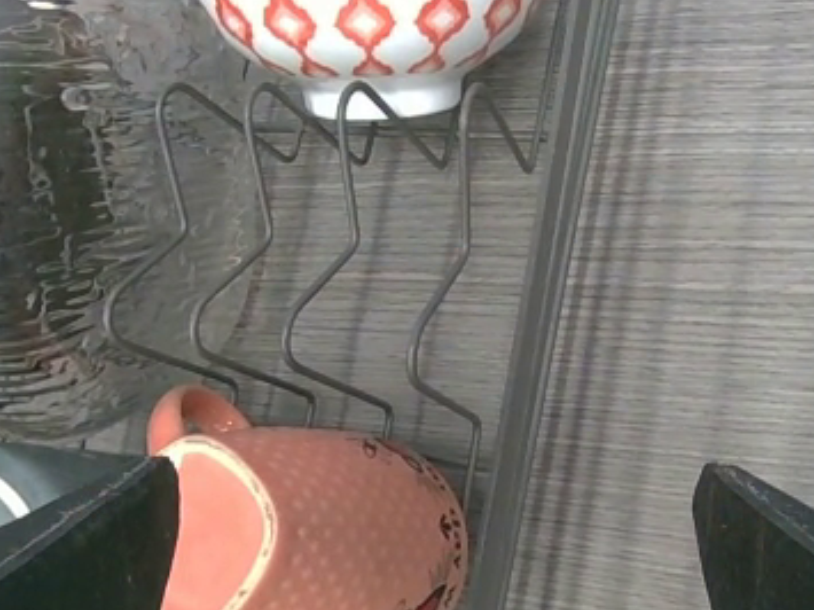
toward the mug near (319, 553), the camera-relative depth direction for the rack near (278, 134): closer
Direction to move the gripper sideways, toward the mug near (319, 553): left.
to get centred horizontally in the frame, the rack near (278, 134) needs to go right.
